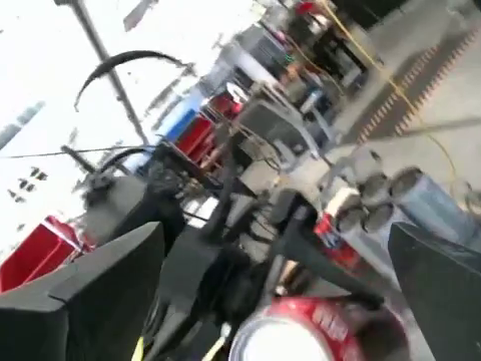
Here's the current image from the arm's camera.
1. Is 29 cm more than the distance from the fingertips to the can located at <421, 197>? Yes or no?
no
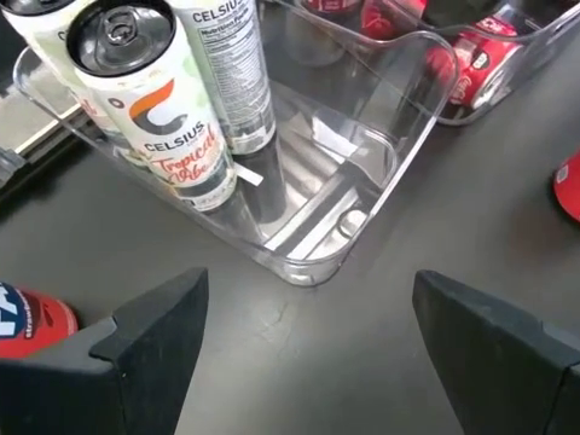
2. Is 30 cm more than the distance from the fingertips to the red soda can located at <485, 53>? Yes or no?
yes
